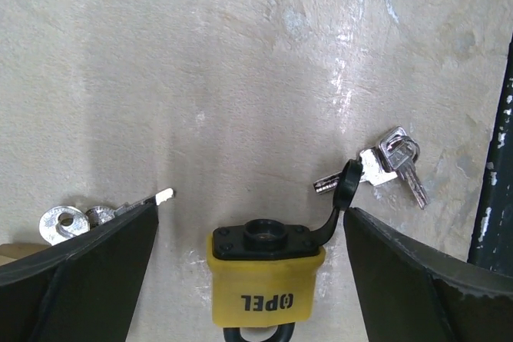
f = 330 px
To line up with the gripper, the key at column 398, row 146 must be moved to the left in this image.
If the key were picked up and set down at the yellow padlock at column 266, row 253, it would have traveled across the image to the left.
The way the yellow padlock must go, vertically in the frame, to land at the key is up.
